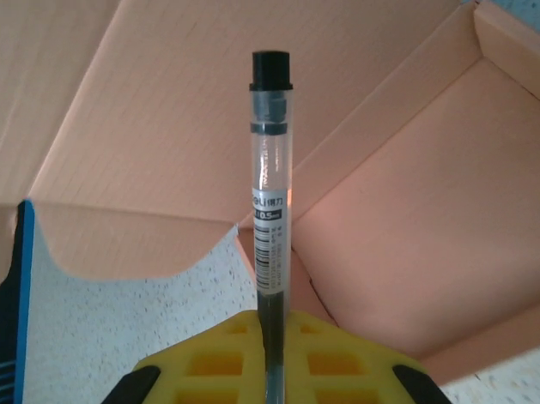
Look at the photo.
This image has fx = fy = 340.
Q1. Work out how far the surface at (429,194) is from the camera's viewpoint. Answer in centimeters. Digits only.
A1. 16.6

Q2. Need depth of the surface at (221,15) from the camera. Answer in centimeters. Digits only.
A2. 9.6

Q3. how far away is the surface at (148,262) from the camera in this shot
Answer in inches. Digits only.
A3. 6.4

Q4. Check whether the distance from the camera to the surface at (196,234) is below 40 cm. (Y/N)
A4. Y

